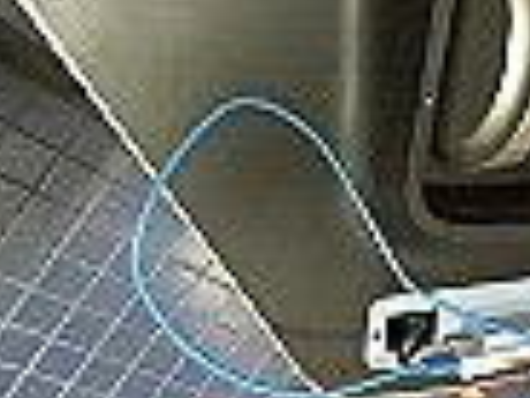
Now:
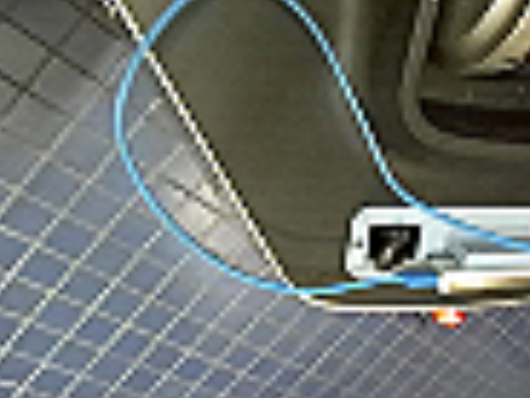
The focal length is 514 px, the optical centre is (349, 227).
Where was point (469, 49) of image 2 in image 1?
[471, 150]
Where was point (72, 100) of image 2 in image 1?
[79, 198]
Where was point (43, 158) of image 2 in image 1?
[54, 254]
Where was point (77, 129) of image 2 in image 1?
[88, 223]
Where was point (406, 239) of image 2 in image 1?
[423, 326]
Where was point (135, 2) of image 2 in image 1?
[142, 137]
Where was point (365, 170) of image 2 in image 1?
[377, 263]
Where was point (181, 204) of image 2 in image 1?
[192, 285]
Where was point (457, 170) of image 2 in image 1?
[467, 251]
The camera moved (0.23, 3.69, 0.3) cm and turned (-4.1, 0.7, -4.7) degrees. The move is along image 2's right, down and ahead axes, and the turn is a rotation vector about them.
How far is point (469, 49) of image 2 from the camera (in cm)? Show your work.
In image 1: (471, 150)
Lens distortion: small
Without the rotation = (471, 150) rotated by (4.1, -0.7, 4.7) degrees = (473, 122)
Disparity in y = 122 - 49 = 73 px
Pixels from centre = 122 - 227 = -105 px
Depth = (focal length * move down - pixels from centre * move ahead) / disparity = (514 * 3.69 - (-105) * 0.3) / 73 = (1896.66 - (-31.5)) / 73 = 1928.16 / 73 = 26.4 cm
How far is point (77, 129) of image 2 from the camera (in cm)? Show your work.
In image 1: (88, 223)
Lens distortion: small
Without the rotation = (88, 223) rotated by (4.1, -0.7, 4.7) degrees = (82, 164)
Disparity in y = 164 - 129 = 35 px
Pixels from centre = 164 - 227 = -63 px
Depth = (focal length * move down - pixels from centre * move ahead) / disparity = (514 * 3.69 - (-63) * 0.3) / 35 = (1896.66 - (-18.9)) / 35 = 1915.56 / 35 = 54.7 cm
